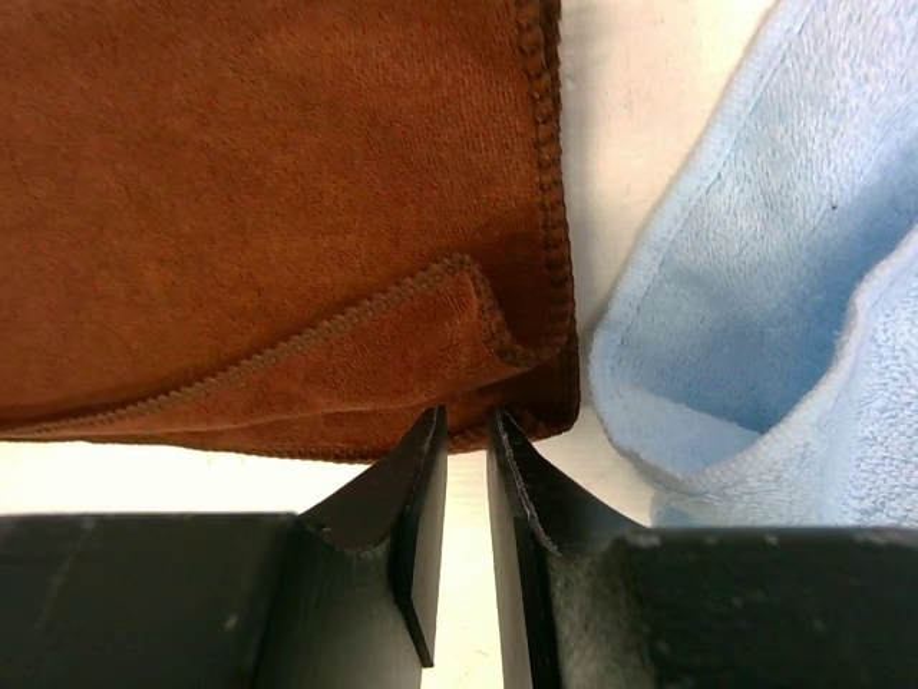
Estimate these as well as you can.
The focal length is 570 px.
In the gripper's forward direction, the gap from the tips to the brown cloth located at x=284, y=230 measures 0.043 m.
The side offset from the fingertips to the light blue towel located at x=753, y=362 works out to 0.066 m right.
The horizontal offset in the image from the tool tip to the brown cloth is 0.050 m left.
